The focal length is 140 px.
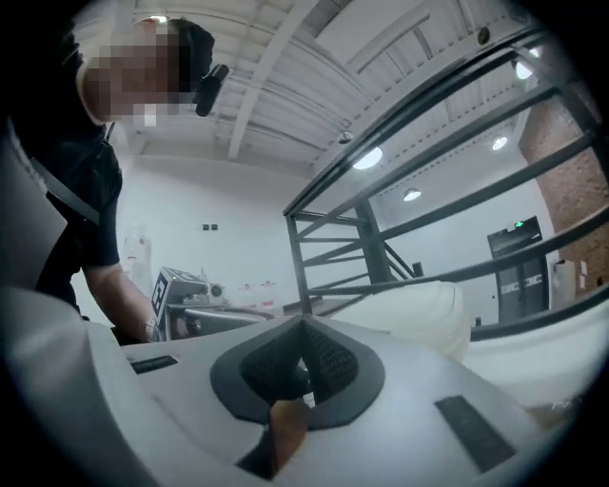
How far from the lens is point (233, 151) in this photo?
2329mm

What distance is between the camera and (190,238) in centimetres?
185.8

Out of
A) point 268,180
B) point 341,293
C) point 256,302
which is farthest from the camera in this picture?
point 268,180

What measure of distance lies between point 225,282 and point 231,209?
123.6cm

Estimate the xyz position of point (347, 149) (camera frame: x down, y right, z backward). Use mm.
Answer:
(-446, 209, -609)

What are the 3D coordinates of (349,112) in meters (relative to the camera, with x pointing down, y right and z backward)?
(-2.594, 0.906, -2.229)

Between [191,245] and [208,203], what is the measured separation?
2.559ft

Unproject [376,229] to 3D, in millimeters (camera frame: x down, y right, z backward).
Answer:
(-160, 914, -1714)

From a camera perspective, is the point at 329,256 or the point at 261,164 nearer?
the point at 329,256

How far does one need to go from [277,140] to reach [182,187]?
2.107m

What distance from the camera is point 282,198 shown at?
2941mm

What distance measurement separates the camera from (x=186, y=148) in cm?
205.0

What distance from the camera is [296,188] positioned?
3229 millimetres

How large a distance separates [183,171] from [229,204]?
1116 mm

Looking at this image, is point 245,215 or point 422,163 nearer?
point 422,163

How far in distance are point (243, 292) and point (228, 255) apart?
613 mm

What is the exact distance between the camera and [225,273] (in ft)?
6.466

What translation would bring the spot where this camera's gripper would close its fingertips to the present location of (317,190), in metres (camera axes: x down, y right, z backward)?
(-0.364, 0.085, -0.730)

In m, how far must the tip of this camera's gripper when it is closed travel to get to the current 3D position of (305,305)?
0.941

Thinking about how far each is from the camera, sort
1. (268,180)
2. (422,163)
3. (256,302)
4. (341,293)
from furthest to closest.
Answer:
(268,180), (256,302), (341,293), (422,163)

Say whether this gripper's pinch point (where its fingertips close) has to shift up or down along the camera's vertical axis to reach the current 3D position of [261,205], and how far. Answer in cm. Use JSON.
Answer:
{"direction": "up", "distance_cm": 74.6}

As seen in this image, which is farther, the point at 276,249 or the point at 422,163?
the point at 276,249

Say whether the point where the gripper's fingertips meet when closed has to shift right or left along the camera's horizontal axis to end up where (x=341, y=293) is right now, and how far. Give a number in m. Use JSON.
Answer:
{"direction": "right", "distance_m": 0.202}

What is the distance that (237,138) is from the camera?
207.4cm

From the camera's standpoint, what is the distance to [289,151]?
10.061 ft

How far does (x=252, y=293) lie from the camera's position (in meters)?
2.015

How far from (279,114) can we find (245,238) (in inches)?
93.65
